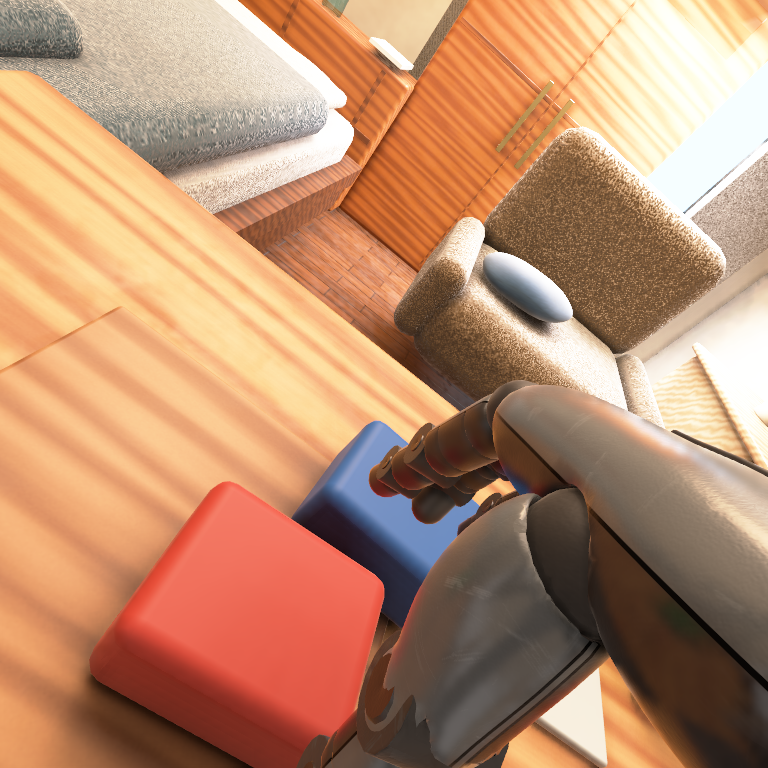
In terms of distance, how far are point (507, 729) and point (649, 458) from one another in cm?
5.2

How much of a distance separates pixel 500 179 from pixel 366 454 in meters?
2.439

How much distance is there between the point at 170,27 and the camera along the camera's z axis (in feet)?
4.224

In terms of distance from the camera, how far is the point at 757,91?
8.667 feet

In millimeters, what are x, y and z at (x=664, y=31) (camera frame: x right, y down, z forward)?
(1136, -1427, 1996)

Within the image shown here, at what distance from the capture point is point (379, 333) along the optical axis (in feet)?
7.127

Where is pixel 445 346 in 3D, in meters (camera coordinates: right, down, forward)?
(0.198, -0.121, 1.589)

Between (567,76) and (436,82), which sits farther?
(436,82)

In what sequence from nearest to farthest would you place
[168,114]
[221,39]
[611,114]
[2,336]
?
1. [2,336]
2. [168,114]
3. [221,39]
4. [611,114]

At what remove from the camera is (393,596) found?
1.003 ft

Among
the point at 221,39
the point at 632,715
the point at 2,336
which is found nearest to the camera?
the point at 2,336

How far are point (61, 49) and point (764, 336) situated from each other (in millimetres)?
3399

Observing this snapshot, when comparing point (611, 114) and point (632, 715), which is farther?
point (611, 114)

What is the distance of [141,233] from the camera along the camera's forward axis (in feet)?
1.386

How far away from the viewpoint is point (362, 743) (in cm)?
9.5

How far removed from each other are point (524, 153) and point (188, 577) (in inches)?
99.88

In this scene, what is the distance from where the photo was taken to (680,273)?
1871 millimetres

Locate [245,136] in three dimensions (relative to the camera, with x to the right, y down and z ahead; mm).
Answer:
(-362, -647, 1289)

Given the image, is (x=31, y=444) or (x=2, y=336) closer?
(x=31, y=444)

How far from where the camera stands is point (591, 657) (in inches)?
3.07

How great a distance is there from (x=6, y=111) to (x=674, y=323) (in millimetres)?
3903

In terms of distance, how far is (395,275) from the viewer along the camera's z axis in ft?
8.658

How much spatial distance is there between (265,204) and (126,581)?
156.2cm
